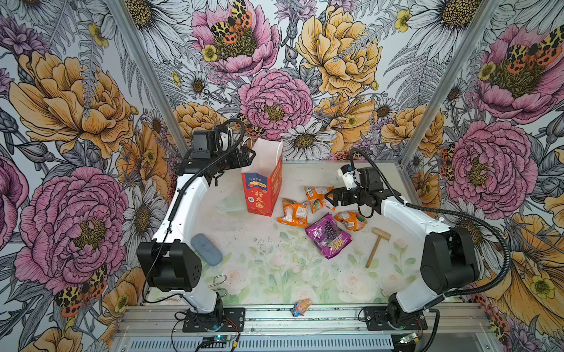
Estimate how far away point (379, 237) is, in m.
0.942
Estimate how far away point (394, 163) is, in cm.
126.1
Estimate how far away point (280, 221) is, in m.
0.960
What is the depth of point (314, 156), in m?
1.258
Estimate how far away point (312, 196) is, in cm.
102.1
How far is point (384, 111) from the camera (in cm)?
104.3
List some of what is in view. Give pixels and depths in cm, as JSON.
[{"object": "blue grey oval sponge", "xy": [213, 256], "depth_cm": 87.9}, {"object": "wooden mallet", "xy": [381, 234], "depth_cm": 94.2}]
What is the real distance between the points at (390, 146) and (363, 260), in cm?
64.9
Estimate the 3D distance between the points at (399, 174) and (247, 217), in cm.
84.2
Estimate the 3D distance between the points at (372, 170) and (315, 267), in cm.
43.8
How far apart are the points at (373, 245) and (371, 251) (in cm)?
3.7
